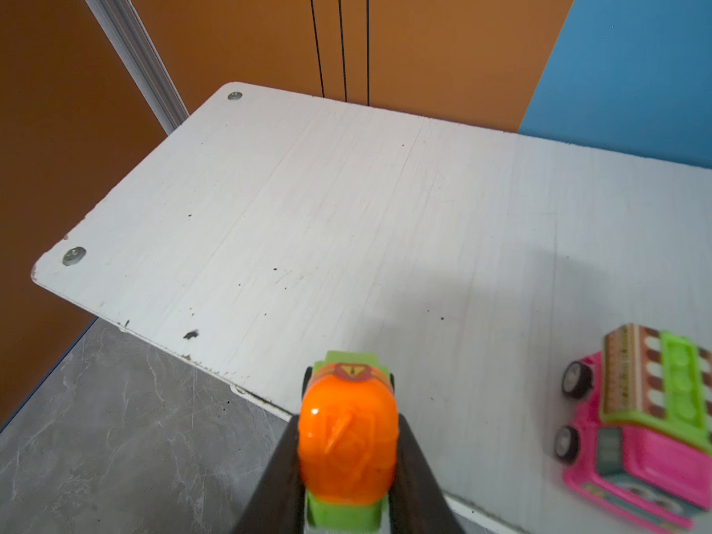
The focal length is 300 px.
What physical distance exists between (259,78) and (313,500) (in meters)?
0.537

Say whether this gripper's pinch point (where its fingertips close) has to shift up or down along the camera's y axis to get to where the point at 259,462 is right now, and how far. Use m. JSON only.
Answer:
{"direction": "down", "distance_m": 0.203}

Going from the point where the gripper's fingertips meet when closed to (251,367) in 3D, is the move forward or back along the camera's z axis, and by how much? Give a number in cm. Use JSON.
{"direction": "forward", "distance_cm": 3.5}

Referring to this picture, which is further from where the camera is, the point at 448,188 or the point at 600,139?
the point at 600,139

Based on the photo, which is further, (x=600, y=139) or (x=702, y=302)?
(x=600, y=139)

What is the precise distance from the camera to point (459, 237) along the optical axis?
0.527 ft

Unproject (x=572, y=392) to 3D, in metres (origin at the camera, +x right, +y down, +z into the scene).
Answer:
(0.080, 0.043, 0.115)

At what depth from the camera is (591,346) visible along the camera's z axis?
0.425 ft

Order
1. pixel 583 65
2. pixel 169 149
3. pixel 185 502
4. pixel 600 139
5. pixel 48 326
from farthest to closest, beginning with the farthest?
pixel 48 326, pixel 185 502, pixel 600 139, pixel 583 65, pixel 169 149

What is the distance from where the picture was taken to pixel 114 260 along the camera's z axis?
16.3 centimetres

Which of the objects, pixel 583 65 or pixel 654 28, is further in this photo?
pixel 583 65

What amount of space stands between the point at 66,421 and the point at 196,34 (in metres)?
0.592

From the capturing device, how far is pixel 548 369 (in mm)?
126

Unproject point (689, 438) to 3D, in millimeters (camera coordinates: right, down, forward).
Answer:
(89, 43, 84)

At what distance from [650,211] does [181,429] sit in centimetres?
55.7

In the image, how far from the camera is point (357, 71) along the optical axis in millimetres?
401

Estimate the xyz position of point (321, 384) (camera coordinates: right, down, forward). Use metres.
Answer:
(-0.008, 0.025, 0.069)

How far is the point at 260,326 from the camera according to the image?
0.459 ft

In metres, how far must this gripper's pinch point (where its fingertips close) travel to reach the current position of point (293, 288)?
0.072

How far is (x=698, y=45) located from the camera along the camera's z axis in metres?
0.267

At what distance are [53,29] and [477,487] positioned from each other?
2.195ft

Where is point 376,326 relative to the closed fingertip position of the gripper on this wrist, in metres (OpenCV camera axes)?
(0.013, -0.023, 0.042)

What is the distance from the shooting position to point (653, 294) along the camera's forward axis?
0.140 meters

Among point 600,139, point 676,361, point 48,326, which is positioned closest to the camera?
point 676,361

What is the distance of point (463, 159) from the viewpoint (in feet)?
0.626

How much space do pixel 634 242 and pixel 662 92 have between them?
26.7cm
